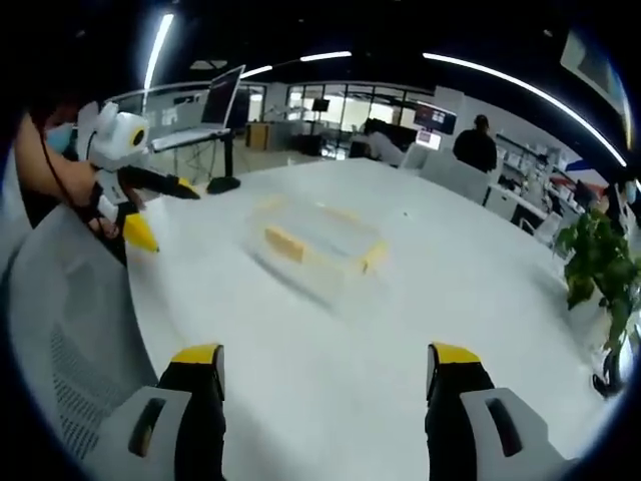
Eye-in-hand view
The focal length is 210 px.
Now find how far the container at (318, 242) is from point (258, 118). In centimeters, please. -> approximately 585.3 centimeters
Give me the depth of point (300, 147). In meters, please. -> approximately 4.638 meters
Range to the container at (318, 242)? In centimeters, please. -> approximately 36.6 centimeters
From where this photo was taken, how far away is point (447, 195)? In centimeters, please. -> approximately 79.9 centimeters
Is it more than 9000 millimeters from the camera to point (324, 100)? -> nope
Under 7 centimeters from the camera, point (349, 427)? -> nope
